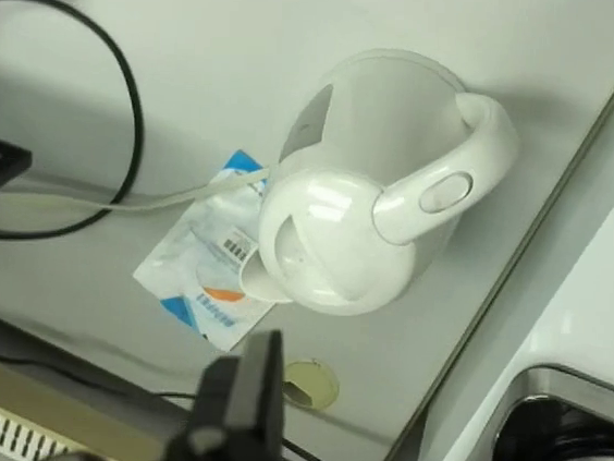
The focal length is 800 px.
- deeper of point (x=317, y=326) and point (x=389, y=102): Point (x=317, y=326)
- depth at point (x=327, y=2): 72.0cm
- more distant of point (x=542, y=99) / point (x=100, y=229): Point (x=100, y=229)
